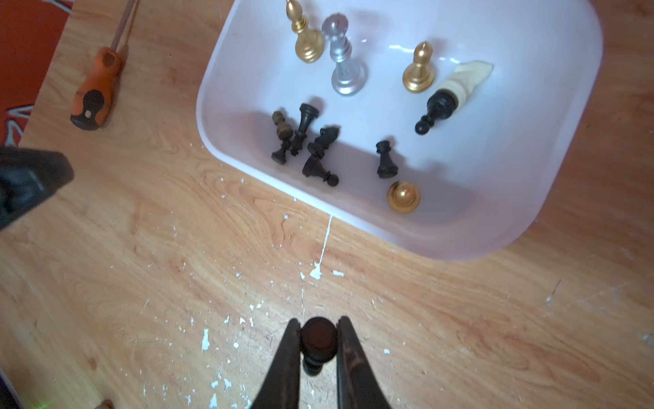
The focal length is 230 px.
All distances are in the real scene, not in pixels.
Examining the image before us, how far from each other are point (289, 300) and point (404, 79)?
0.704 ft

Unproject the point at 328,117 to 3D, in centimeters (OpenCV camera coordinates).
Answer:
(0.9, -7.5, 22.6)

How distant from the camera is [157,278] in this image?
0.270m

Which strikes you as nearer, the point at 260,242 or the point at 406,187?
the point at 406,187

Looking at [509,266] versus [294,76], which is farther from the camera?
[294,76]

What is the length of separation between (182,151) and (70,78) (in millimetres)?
289

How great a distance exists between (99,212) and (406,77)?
1.346 feet

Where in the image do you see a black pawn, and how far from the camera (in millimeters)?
(317, 343), 82 millimeters

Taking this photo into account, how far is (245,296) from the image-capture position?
233 millimetres

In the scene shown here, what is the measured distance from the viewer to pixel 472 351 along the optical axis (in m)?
0.172

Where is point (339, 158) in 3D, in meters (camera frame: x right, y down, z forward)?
(0.019, -0.037, 0.219)

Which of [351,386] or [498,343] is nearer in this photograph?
[351,386]

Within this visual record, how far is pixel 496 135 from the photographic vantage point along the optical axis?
0.180m

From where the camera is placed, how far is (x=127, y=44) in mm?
341

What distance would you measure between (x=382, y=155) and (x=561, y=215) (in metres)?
0.134

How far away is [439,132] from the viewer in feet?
0.635

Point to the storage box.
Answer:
[470, 244]

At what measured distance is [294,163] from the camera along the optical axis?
9.22 inches

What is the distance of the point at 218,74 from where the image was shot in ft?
0.661
